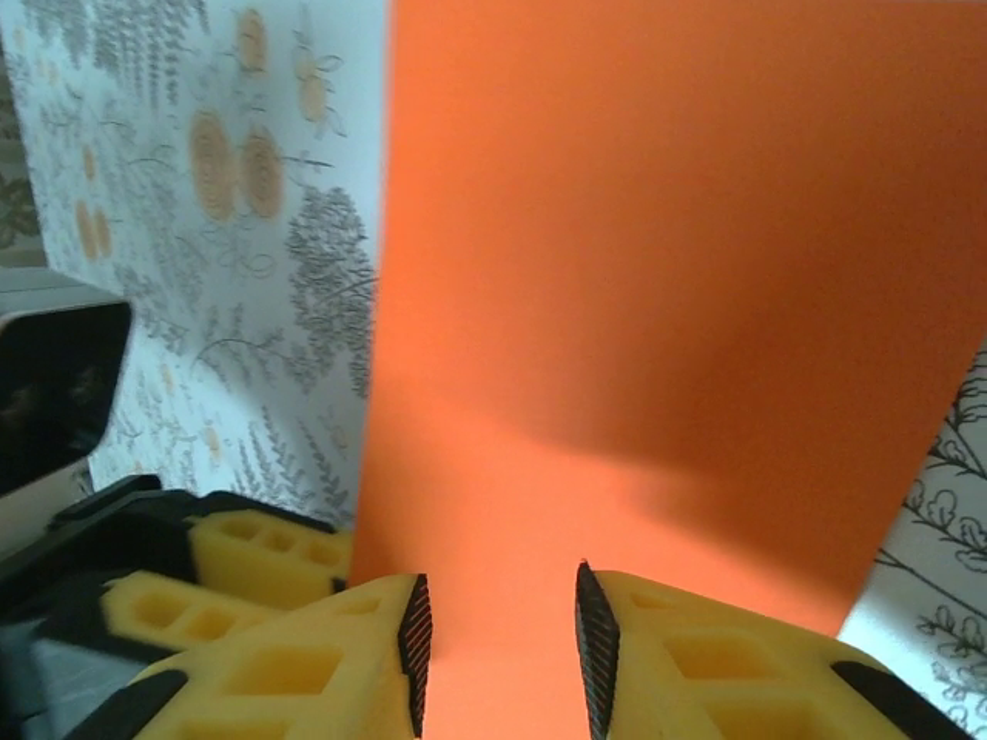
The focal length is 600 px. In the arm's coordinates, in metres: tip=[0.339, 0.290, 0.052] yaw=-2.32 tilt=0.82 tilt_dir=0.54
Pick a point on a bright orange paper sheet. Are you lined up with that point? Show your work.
Bright orange paper sheet: pixel (683, 299)
Spot straight below the gripper: (628, 524)
Offset right in the image ~ 0.009 m
Offset up in the image ~ 0.044 m
Image right, in the arm's axes = (cos(yaw), sin(yaw)) = (cos(-2.32), sin(-2.32)) = (-0.681, -0.732)
Image up, in the arm's axes = (-sin(yaw), cos(yaw)) = (0.732, -0.681)
Move = offset right * image right + offset up * image up = 0.009 * (-0.681, -0.732) + 0.044 * (0.732, -0.681) = (0.026, -0.037) m
New position = tip + move = (0.339, 0.290) + (0.026, -0.037) = (0.365, 0.253) m
Length of the move = sqrt(0.026**2 + (-0.037)**2) = 0.045 m
Lined up (within 0.02 m)? 0.045 >= 0.02, so no
